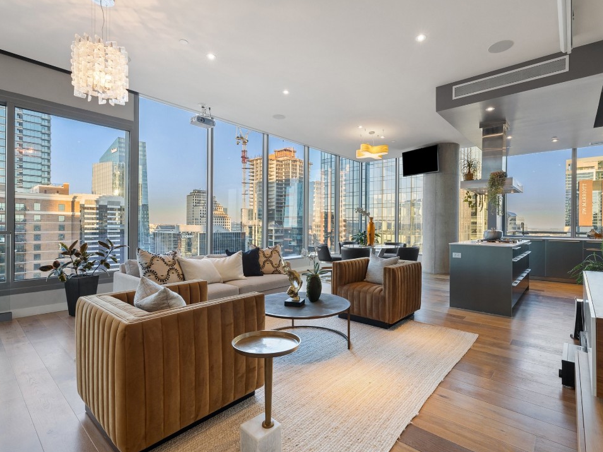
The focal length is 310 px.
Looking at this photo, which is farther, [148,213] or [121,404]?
[148,213]

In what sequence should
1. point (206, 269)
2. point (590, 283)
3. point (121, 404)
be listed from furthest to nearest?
point (206, 269)
point (590, 283)
point (121, 404)

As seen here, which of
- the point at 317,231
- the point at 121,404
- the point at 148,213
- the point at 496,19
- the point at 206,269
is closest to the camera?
the point at 121,404

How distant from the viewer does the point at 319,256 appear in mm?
6256

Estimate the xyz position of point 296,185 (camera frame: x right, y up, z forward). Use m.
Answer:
(-0.10, 0.98, 7.54)

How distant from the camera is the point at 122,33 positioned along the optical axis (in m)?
3.26

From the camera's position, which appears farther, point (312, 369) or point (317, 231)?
point (317, 231)

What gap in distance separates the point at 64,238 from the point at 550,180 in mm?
9298

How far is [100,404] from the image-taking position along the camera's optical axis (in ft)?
5.45

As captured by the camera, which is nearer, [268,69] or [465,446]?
[465,446]

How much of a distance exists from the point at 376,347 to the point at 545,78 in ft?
11.6

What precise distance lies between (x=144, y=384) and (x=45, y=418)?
0.97 meters

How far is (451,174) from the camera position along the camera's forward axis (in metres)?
6.95

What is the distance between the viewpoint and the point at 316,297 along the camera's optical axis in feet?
9.73

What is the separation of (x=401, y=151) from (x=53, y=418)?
7.84 m

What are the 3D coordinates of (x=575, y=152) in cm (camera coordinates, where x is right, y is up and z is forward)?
(605, 162, 645)

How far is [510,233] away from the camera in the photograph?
7112 mm

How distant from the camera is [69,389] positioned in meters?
2.25

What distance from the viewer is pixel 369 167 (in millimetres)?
9178

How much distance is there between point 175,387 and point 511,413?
6.49ft

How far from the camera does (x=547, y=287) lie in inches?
218

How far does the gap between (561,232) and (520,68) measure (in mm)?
4865

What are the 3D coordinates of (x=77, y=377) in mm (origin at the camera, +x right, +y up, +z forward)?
(-1346, -918, 1945)
